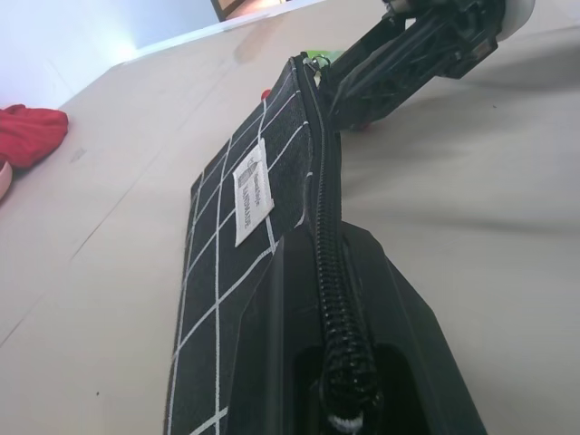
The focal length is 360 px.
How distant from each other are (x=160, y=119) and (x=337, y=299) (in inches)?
16.99

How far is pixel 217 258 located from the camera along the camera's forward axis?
16.5cm

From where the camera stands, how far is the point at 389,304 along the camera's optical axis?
6.4 cm

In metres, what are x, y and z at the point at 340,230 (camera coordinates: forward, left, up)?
(0.078, -0.010, -0.003)

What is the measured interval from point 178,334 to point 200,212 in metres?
0.076

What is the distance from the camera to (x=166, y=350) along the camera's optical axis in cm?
17.6

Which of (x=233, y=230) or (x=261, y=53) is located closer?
(x=233, y=230)

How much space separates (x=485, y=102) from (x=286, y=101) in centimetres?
13.7

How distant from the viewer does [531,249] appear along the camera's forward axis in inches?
5.94

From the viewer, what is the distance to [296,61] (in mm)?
188

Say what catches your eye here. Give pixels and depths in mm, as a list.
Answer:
- zipper (328, 245): 73 mm

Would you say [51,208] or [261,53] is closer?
[51,208]

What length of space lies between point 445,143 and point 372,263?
168mm

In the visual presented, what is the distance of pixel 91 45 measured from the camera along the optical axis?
0.776m

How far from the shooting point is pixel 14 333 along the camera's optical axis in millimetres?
231

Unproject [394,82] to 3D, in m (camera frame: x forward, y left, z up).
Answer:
(0.182, -0.052, 0.069)

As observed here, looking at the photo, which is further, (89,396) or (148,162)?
(148,162)

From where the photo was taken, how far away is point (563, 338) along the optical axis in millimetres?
124
